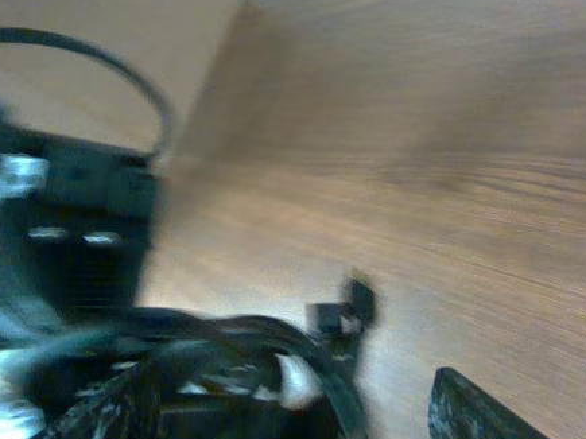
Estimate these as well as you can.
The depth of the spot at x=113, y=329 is 14.5 centimeters.
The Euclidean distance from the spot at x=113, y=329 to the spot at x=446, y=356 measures 30.5 centimeters.
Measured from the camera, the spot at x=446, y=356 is 36.9 centimeters away.
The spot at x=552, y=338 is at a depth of 31.6 centimeters.
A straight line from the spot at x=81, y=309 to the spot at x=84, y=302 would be 0.3 centimeters long.
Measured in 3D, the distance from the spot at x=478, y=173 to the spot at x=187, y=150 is 67.9 centimeters.
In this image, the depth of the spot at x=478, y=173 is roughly 41.3 centimeters.
